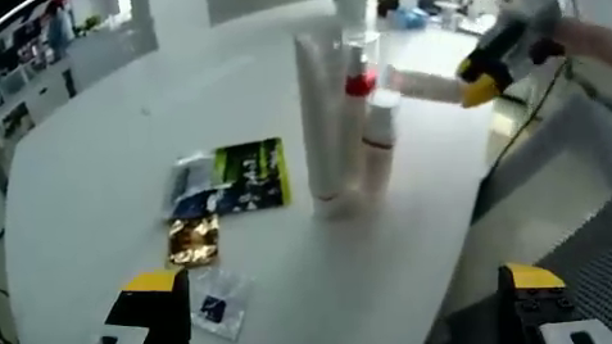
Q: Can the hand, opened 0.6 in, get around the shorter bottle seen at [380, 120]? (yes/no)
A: no
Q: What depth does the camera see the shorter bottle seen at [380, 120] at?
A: 8.7 in
